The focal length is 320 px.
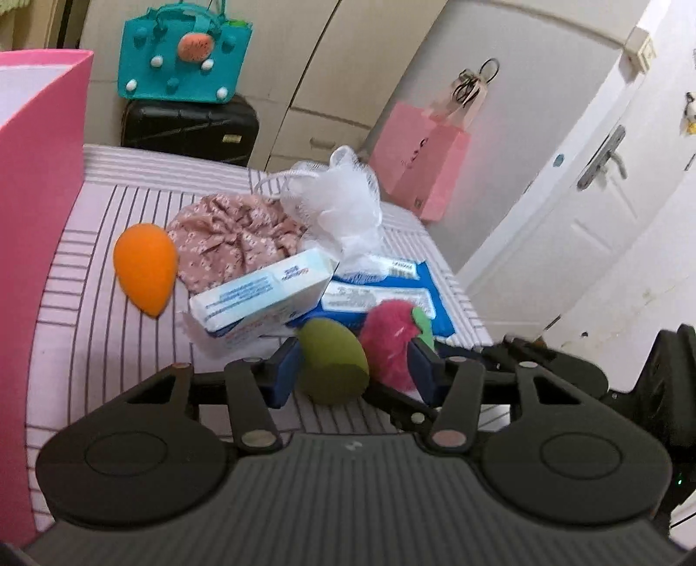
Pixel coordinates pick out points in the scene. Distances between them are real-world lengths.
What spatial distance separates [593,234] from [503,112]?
559 millimetres

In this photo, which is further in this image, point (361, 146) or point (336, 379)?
point (361, 146)

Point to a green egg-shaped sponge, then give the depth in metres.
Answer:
[333,366], 0.161 metres

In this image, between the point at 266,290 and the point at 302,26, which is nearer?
the point at 266,290

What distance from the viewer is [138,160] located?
0.794ft

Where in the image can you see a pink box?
(39, 209)

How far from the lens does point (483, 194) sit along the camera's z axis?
754 millimetres

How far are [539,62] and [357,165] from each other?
76.5 centimetres

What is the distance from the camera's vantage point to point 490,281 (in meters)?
0.90

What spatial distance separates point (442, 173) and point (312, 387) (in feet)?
2.41

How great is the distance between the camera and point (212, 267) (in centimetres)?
18.9

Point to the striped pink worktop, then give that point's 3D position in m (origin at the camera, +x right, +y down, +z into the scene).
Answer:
[109, 348], at (-0.129, 0.043, 0.134)

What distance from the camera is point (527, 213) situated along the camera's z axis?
71.2cm

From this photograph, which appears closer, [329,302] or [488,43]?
[329,302]

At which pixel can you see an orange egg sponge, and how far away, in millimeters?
(146, 268), 148 millimeters

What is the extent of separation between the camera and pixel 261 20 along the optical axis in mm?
677

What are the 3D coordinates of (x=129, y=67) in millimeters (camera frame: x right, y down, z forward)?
(-486, -441, 481)

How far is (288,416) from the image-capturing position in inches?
6.42

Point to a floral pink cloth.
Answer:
(235,240)

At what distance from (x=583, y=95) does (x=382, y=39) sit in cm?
65.3

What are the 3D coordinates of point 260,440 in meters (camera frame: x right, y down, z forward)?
(-0.019, 0.037, 0.061)

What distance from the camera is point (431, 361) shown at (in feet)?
0.36
